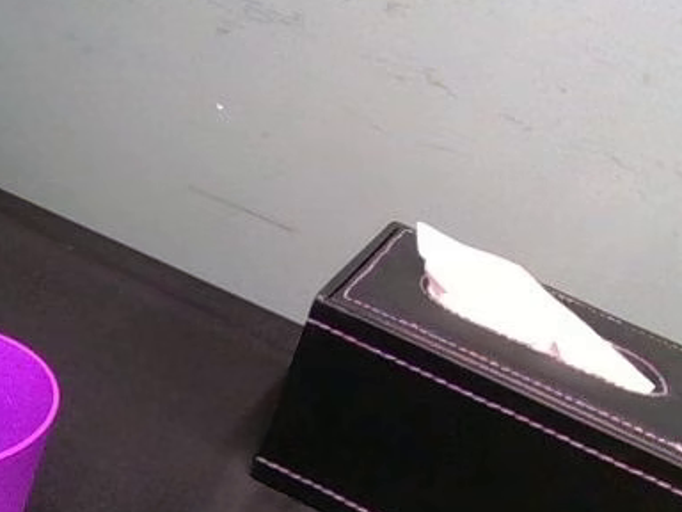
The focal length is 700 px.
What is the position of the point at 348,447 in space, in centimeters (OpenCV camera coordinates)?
(0.3, 7.9, 28.2)

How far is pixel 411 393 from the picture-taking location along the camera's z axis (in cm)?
26.6

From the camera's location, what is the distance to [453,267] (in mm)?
308

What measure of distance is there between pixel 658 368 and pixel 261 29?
1.571ft

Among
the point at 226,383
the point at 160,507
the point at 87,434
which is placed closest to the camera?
the point at 160,507

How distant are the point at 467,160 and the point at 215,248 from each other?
27.6cm

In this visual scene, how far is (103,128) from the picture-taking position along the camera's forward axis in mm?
739

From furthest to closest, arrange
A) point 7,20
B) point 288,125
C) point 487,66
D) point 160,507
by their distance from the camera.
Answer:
point 7,20 → point 288,125 → point 487,66 → point 160,507

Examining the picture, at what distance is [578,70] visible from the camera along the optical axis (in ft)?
1.927

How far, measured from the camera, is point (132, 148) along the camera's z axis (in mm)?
734

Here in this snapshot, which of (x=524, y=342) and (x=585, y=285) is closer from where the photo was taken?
(x=524, y=342)

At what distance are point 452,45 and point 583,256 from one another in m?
0.214

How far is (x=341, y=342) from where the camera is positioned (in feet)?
0.884

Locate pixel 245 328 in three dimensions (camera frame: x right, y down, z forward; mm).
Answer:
(-57, 44, 418)

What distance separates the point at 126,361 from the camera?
351 millimetres

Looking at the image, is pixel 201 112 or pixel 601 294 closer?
pixel 601 294

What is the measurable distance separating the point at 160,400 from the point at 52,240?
6.32 inches

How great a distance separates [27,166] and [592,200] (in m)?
0.593

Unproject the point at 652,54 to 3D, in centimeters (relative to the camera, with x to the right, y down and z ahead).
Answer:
(24.0, -15.4, 56.8)

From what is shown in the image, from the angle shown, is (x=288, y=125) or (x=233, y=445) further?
(x=288, y=125)

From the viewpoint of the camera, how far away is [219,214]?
726 millimetres

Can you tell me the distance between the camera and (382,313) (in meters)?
0.273

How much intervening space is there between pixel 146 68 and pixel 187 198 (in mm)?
132
